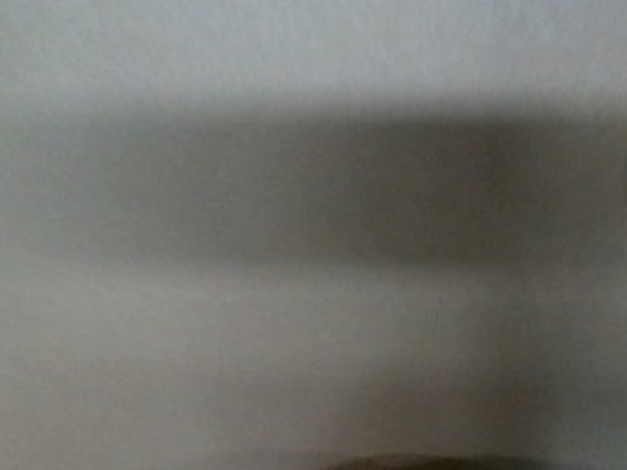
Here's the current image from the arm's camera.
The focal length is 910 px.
The spot at pixel (288, 417) sits 0.186 meters from the camera.
Between the spot at pixel (288, 417) and the spot at pixel (281, 75), the distance is 0.069 meters.
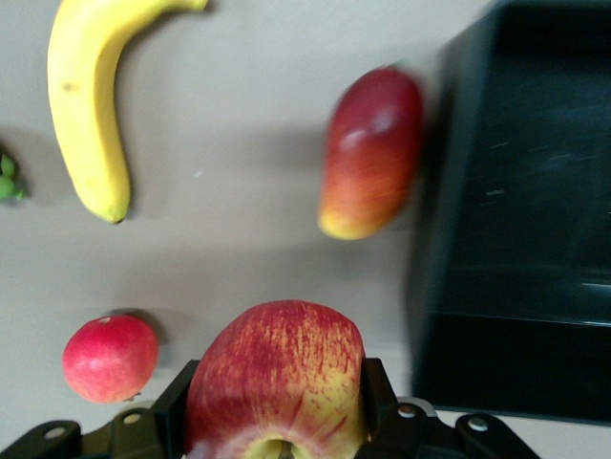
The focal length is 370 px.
The black box located at (516, 220) sits 0.291 meters from the camera.
Between the apple located at (278, 359) and the spot at pixel (37, 303), the distance is 0.361 meters.
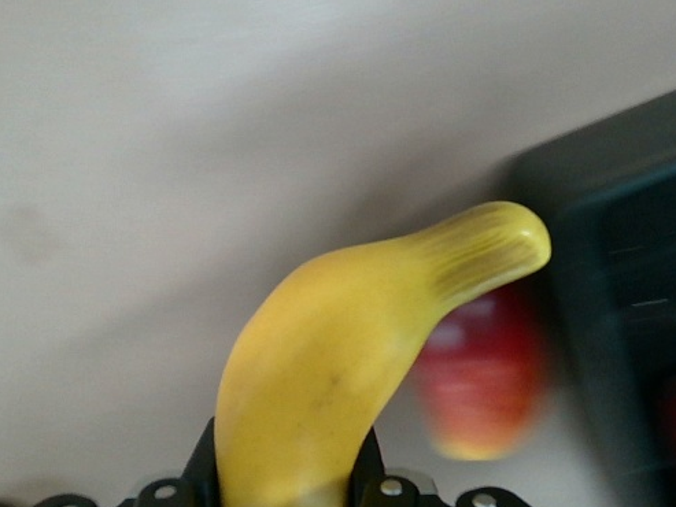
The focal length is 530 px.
The box located at (631, 269) sits 0.282 meters from the camera.
Between the box located at (631, 269) and the spot at pixel (200, 182), the distance is 0.227 meters.
